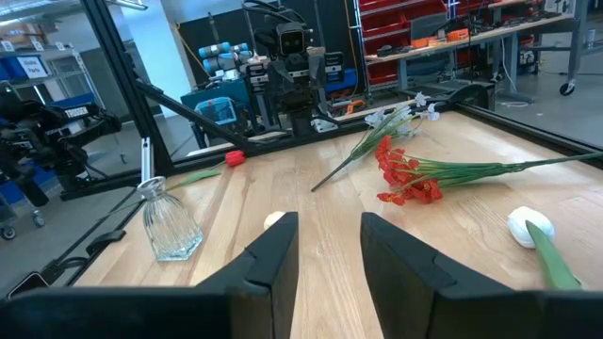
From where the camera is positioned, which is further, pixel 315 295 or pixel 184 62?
pixel 184 62

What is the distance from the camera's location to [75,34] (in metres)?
3.55

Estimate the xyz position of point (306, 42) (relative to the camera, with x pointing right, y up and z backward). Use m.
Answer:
(0.009, 0.243, -0.571)

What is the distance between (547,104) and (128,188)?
3.46m

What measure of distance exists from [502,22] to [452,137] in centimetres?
361.8

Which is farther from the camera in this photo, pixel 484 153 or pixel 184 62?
pixel 184 62

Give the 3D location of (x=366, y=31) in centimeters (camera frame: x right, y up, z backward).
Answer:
(81.9, 178.3, -384.7)

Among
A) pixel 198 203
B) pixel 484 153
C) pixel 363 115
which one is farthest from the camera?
pixel 363 115

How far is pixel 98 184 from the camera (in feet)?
2.53

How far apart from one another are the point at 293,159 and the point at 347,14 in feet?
12.23

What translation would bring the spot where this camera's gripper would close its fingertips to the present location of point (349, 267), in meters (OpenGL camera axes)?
(0.042, -0.089, -0.226)

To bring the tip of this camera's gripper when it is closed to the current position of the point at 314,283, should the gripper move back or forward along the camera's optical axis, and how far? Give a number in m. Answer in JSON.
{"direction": "forward", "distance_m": 0.215}

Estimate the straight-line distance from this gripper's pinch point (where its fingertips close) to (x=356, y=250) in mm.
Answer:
263

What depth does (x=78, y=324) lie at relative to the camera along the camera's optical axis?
34 mm

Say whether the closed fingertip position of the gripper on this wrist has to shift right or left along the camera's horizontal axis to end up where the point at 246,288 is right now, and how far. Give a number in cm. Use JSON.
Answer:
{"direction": "left", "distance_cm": 2.1}

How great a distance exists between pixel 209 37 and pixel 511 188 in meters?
3.83

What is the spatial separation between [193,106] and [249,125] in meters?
0.48

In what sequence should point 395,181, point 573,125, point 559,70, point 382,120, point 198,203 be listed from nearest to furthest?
point 395,181 < point 198,203 < point 382,120 < point 573,125 < point 559,70

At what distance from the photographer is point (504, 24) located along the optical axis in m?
3.07

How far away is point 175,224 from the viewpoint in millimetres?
416

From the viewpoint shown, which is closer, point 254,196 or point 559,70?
point 254,196

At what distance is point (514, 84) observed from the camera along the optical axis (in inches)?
126.70

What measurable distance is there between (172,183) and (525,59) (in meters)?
4.30

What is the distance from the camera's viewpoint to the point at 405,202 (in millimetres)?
421

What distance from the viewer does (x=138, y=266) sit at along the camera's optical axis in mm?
429

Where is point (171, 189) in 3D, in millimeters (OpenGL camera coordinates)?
(-292, -41, -673)

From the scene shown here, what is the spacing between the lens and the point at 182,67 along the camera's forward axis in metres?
3.85
